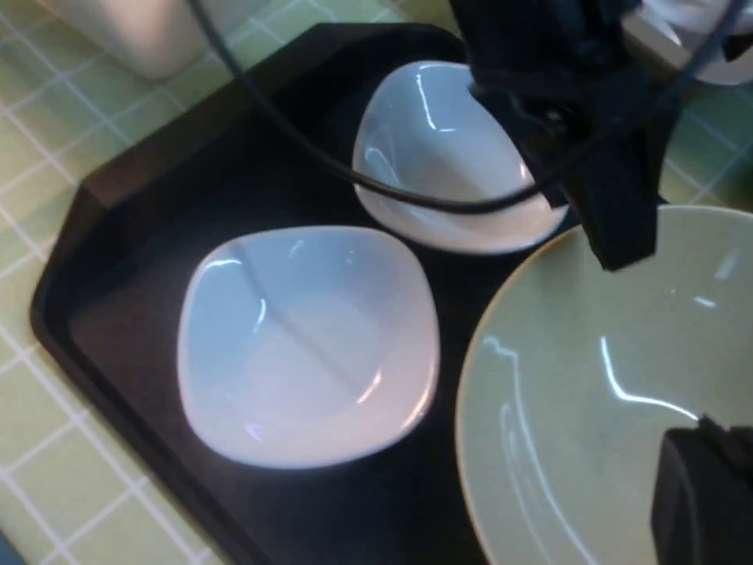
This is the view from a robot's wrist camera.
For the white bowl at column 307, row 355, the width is 13.0 centimeters.
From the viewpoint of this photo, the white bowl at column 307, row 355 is 38.3 centimeters away.
